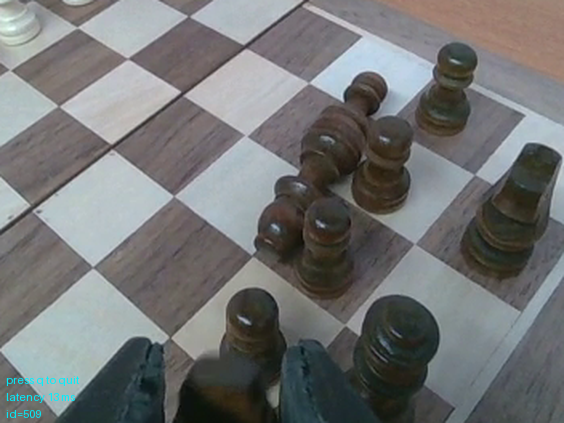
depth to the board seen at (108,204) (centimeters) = 17.7
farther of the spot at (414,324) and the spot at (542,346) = spot at (542,346)
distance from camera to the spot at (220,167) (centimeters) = 18.5
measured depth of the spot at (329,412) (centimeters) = 7.1
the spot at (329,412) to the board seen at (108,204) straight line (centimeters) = 12.2
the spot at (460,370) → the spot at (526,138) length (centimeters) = 7.8
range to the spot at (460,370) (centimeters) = 15.2
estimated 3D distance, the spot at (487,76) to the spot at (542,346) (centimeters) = 9.2
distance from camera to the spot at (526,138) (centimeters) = 19.2
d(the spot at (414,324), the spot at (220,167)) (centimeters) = 9.4
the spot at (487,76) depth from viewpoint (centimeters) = 20.8
